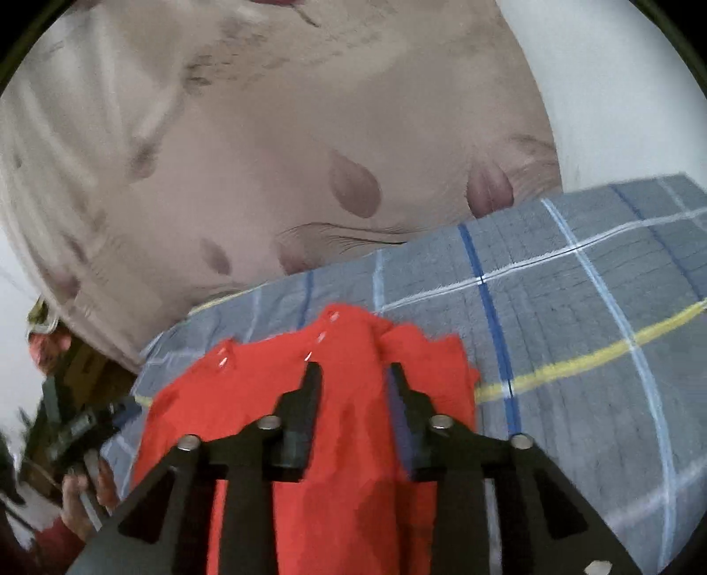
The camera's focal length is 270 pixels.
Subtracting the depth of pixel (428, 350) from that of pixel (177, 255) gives 25.7 cm.
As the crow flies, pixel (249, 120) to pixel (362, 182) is 14.2 cm.
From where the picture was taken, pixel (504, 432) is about 13.3 cm away.
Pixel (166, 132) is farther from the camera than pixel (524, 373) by 10.0 cm.
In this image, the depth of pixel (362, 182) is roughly 27.5 cm.
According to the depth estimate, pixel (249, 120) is 22.5 cm from the camera.
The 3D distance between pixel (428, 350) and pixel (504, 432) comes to 7.4 cm.
